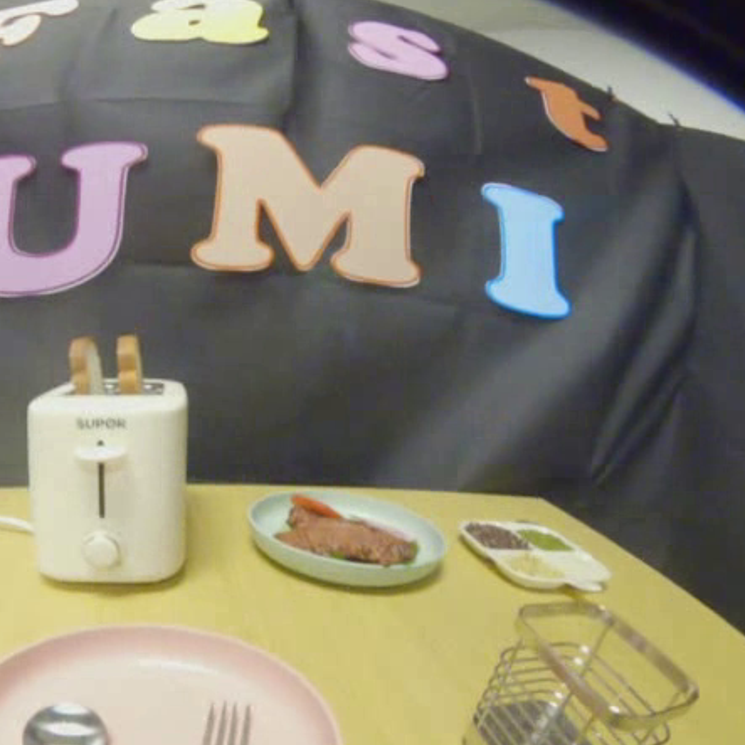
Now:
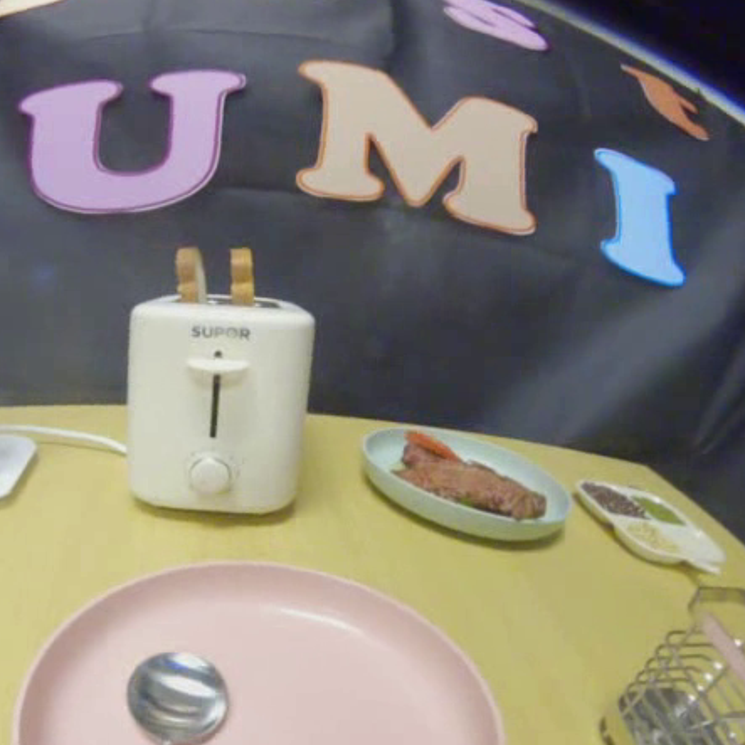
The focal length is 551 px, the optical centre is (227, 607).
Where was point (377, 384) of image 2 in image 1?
[274, 445]
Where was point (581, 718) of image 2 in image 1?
[445, 737]
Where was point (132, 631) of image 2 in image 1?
[29, 686]
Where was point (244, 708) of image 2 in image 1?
[123, 743]
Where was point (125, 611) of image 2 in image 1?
[23, 669]
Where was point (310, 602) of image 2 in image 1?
[183, 654]
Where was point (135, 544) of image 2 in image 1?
[42, 614]
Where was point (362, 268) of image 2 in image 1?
[257, 333]
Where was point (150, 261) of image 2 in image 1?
[55, 347]
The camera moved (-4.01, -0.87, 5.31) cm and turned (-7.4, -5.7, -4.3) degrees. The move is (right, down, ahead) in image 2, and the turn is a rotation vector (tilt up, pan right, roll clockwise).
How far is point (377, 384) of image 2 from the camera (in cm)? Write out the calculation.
In image 1: (274, 445)
Lens distortion: too large to triangulate
Estimated depth ≈ 71.0 cm
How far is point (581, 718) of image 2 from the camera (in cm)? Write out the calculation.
In image 1: (445, 737)
Lens distortion: too large to triangulate
Estimated depth ≈ 26.7 cm
